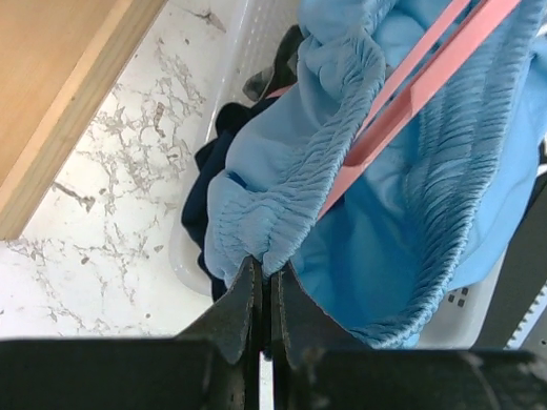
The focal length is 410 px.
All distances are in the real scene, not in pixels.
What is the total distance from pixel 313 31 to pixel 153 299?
31.9 centimetres

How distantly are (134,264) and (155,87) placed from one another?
0.20 metres

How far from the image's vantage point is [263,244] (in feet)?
0.46

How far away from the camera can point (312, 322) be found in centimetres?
8.6

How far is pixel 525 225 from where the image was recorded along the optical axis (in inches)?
16.56

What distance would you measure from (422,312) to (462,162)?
0.243 feet

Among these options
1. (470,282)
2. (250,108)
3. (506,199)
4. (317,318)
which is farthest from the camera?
(250,108)

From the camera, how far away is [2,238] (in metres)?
0.43

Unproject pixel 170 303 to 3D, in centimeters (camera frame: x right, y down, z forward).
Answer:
(-11.2, 10.7, 44.7)

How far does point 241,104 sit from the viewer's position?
1.117ft

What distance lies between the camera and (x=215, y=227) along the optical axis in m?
0.17

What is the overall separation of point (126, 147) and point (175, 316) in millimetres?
194

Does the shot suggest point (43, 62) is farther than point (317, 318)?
Yes

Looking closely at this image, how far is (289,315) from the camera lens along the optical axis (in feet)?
0.29

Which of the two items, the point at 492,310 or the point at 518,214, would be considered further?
the point at 492,310

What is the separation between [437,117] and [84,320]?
42.0 centimetres

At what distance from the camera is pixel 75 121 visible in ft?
1.43

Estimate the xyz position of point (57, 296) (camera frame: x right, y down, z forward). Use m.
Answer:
(-0.242, 0.103, 0.456)

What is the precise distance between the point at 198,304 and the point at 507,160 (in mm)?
324

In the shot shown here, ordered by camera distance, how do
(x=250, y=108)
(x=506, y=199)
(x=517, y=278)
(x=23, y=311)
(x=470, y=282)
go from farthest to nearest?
(x=23, y=311), (x=517, y=278), (x=250, y=108), (x=470, y=282), (x=506, y=199)

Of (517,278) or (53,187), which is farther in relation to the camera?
(53,187)

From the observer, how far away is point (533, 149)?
0.27 meters

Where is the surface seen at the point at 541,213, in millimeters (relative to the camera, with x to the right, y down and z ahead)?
(275, 9, 420)
